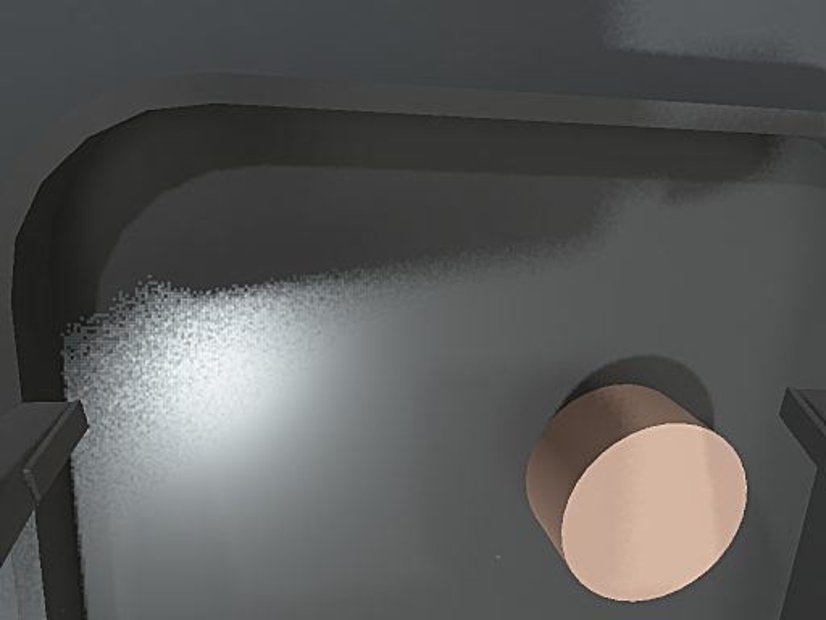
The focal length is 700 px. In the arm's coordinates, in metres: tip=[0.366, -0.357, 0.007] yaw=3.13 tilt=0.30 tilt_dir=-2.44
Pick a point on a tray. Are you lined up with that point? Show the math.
Tray: at (399, 341)
Going straight down, the gripper lands at: (378, 312)
Gap right in the picture ~ 0.004 m
Gap up in the picture ~ -0.007 m
Picture right, in the arm's axes = (cos(yaw), sin(yaw)) = (cos(3.13), sin(3.13)) = (-1.000, 0.012)
Picture up, in the arm's axes = (-sin(yaw), cos(yaw)) = (-0.012, -1.000)
Move = gap right * picture right + gap up * picture up = 0.004 * (-1.000, 0.012) + (-0.007) * (-0.012, -1.000) = (-0.004, 0.007) m
Goal = tip + move = (0.366, -0.357) + (-0.004, 0.007) = (0.362, -0.350) m
Distance to move = sqrt((-0.004)**2 + 0.007**2) = 0.008 m
Lined up (within 0.02 m)? 0.008 < 0.02, so yes
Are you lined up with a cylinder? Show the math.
Cylinder: at (634, 491)
Going straight down, the gripper lands at: (378, 312)
Gap right in the picture ~ 0.051 m
Gap up in the picture ~ -0.039 m
Picture right, in the arm's axes = (cos(yaw), sin(yaw)) = (cos(3.13), sin(3.13)) = (-1.000, 0.012)
Picture up, in the arm's axes = (-sin(yaw), cos(yaw)) = (-0.012, -1.000)
Move = gap right * picture right + gap up * picture up = 0.051 * (-1.000, 0.012) + (-0.039) * (-0.012, -1.000) = (-0.051, 0.040) m
Goal = tip + move = (0.366, -0.357) + (-0.051, 0.040) = (0.315, -0.317) m
Distance to move = sqrt((-0.051)**2 + 0.040**2) = 0.065 m
Lined up (within 0.02 m)? 0.065 >= 0.02, so no
